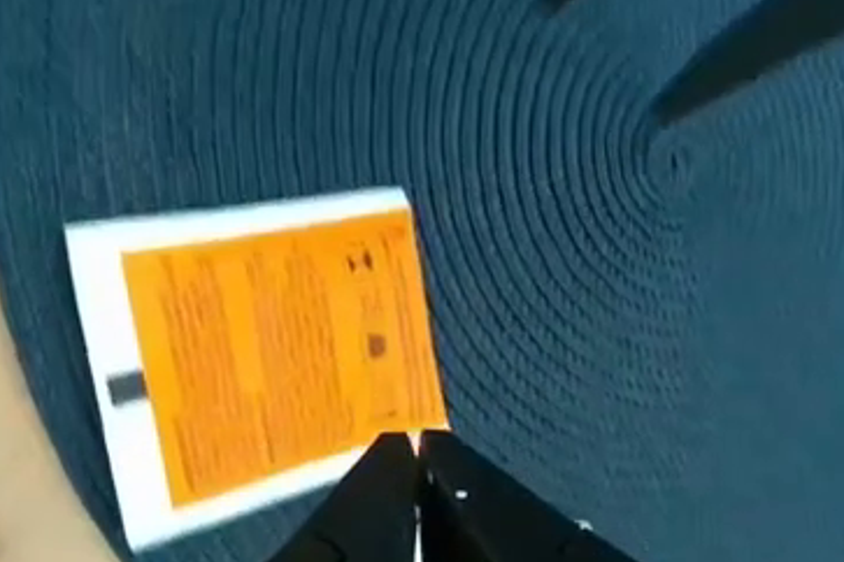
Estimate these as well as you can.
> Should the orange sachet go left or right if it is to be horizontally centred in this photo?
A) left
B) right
B
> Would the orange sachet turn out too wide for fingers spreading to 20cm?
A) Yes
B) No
B
